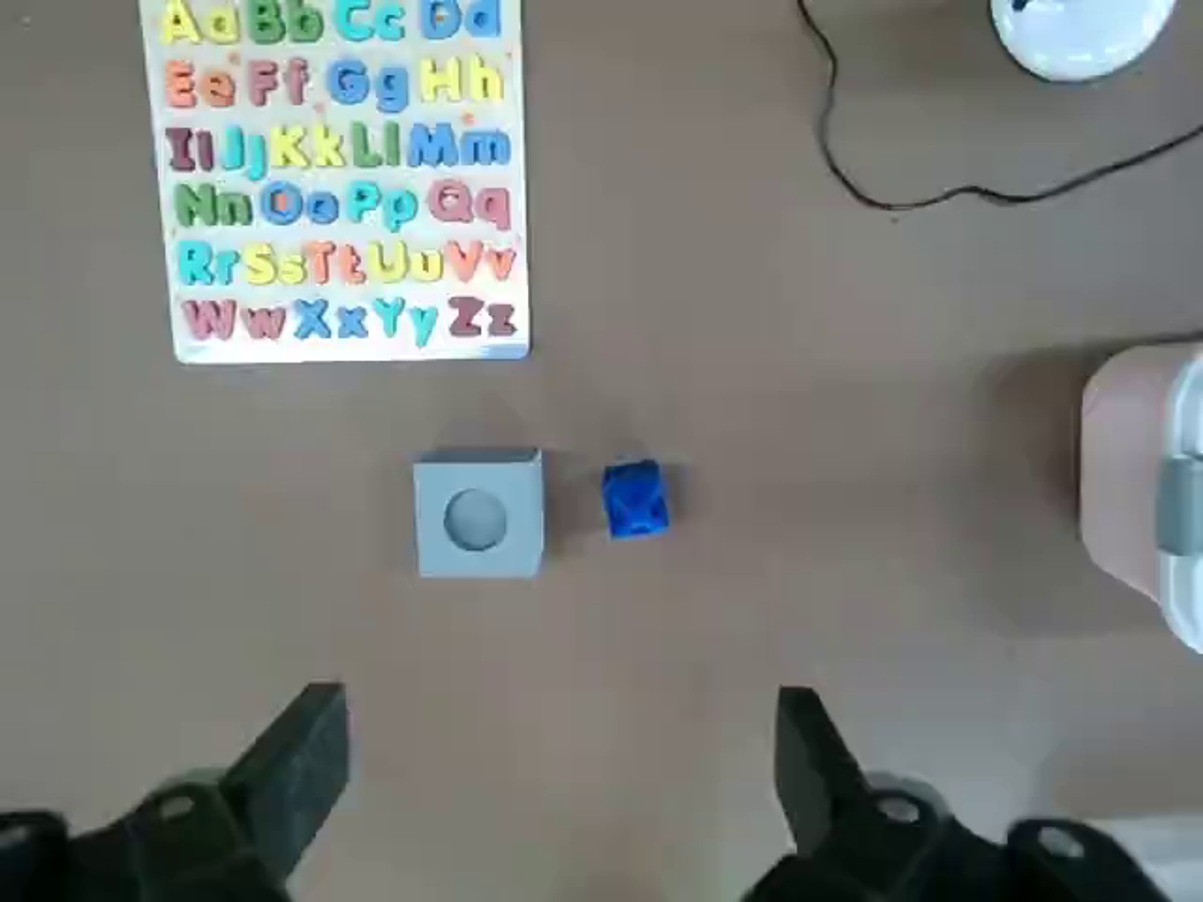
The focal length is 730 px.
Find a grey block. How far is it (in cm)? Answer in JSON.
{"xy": [478, 497], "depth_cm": 56.4}
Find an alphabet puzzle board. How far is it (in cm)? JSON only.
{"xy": [341, 149], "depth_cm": 58.3}
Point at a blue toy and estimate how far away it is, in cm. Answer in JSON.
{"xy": [632, 487], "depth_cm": 56.5}
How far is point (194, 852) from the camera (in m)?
0.086
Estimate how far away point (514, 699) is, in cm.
66.5
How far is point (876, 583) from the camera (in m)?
0.644
